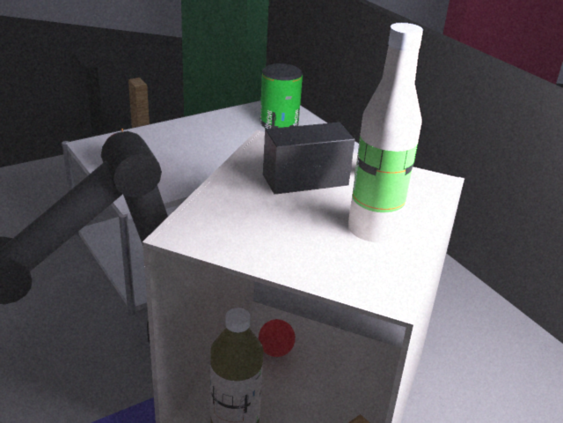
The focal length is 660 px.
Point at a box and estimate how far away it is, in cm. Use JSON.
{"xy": [307, 157], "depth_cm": 78.8}
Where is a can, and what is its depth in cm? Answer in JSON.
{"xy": [281, 95], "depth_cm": 119.5}
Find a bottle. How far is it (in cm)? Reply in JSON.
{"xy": [236, 372], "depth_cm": 81.3}
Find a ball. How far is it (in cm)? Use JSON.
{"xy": [277, 337], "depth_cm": 98.1}
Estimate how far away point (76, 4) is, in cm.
419.8
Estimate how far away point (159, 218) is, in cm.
89.0
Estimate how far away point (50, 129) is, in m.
3.040
